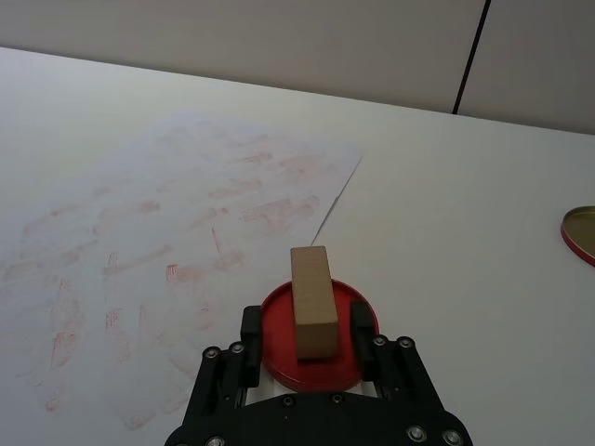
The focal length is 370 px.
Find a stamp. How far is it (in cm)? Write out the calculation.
Pixel: (314, 296)
Opposite edges: (310, 246), (318, 358)
Size in pixels = sqrt((318 - 310)^2 + (358 - 246)^2) = 112 px
Physical size: about 5.4 cm
Depth = focal length * physical size / size in pixels = 370 * 5.4 / 112 = 17.8 cm
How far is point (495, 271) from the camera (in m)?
0.23
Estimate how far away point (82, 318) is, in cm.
20.3
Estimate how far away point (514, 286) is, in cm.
22.0
